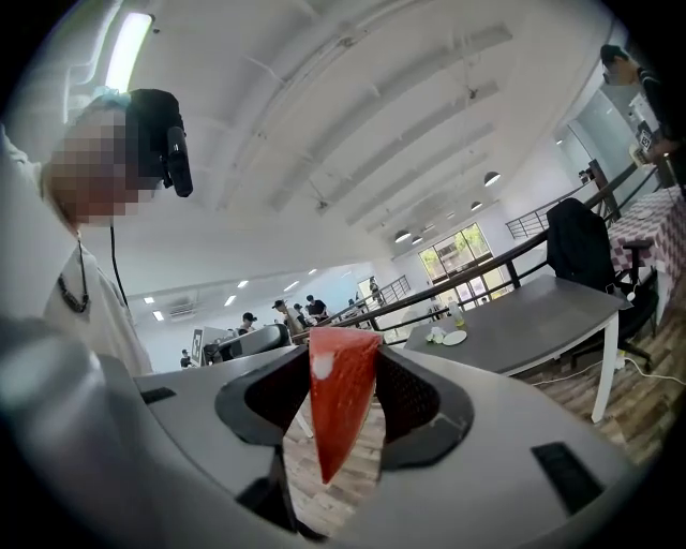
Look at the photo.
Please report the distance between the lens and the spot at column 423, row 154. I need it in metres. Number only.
3.52
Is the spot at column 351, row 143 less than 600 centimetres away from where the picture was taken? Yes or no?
Yes
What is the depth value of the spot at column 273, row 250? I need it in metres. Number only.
2.95
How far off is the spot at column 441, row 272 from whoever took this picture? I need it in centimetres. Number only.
718
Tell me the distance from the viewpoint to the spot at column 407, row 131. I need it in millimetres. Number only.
2747
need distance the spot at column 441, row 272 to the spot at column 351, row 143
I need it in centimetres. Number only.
695
